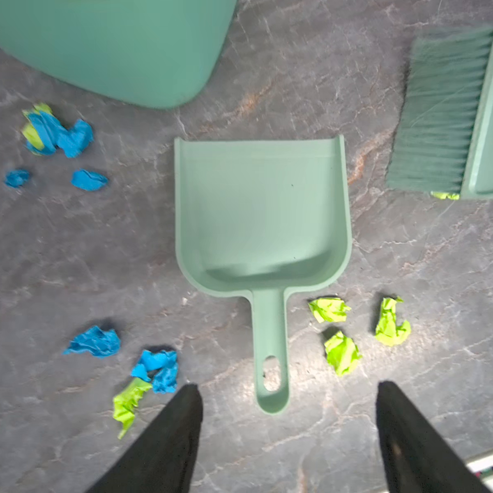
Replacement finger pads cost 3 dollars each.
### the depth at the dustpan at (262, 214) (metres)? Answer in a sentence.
It's 0.248 meters away.

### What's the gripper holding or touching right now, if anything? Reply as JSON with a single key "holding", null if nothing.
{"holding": null}

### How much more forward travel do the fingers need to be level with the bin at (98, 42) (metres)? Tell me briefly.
0.123 meters from the fingertips.

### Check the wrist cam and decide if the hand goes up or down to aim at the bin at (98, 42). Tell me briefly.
Up in the wrist-cam view.

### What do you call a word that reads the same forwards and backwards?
It's called a palindrome.

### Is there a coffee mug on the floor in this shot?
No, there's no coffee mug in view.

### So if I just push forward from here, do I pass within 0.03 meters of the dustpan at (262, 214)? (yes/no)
Yes

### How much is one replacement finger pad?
One replacement finger pad costs 3 dollars.

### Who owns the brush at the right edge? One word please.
Unknown

